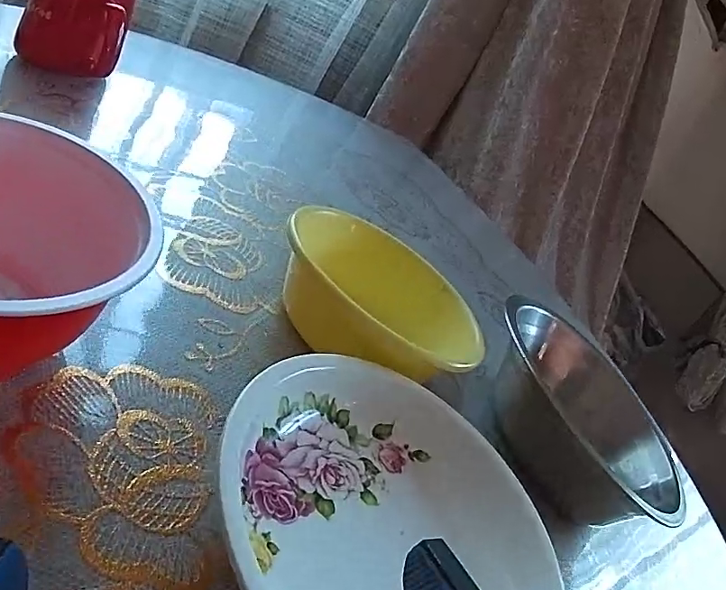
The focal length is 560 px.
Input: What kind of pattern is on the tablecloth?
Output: Floral
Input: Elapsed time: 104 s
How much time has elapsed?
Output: 104 seconds have elapsed.
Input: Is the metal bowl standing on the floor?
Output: No, the metal bowl is on the table.
Input: What depth would a depth sensor at the camera report for the red mug at (x=77, y=16), in millimeters?
Output: about 339 millimetres
Input: how far is the red mug at (x=77, y=16) from the spot at (x=282, y=373) in real life
Report lengths in millimeters.
Output: about 334 millimetres
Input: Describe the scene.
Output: Several bowls and a dish sit on a table with a shiny, gold-decorated covering. One bowl is yellow, one is red with a white rim and one is metal, and the white dish has roses on it. Curtains hang behind the table, and part of a red object stands near its far edge.
